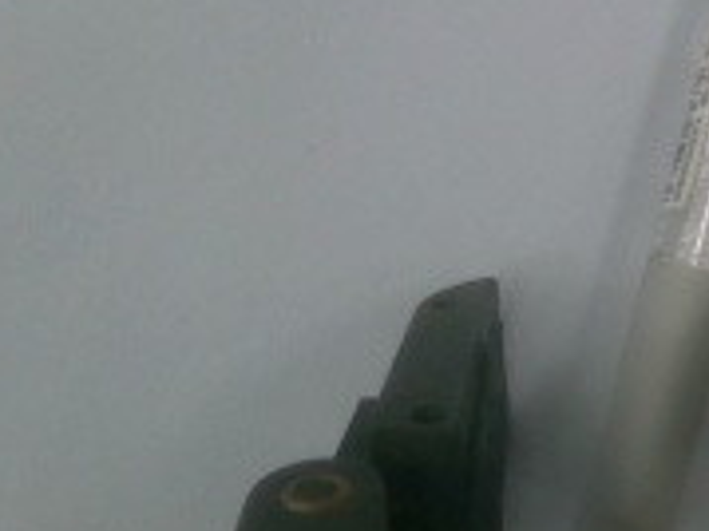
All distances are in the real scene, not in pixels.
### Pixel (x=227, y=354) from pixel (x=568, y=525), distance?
roughly 4.9 cm

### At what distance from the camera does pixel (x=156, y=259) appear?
roughly 12.2 cm

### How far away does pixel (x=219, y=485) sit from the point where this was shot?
roughly 11.6 cm

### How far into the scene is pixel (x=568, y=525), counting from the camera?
roughly 10.5 cm

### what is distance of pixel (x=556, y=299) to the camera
roughly 11.0 cm

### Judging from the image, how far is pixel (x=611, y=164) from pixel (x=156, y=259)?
roughly 6.2 cm

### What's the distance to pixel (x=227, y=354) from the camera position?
roughly 11.8 cm

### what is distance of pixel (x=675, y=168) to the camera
roughly 10.3 cm

